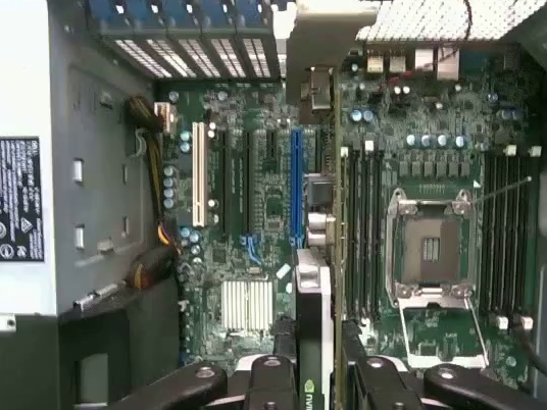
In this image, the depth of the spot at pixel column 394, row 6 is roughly 9.7 inches.
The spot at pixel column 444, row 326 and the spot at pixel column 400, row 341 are 1.6 inches apart.
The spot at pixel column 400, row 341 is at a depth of 13.6 inches.
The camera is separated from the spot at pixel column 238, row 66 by 12.1 inches.
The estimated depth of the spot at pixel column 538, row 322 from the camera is 13.0 inches.
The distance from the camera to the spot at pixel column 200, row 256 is 14.0 inches.
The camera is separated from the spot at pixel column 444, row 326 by 13.5 inches.
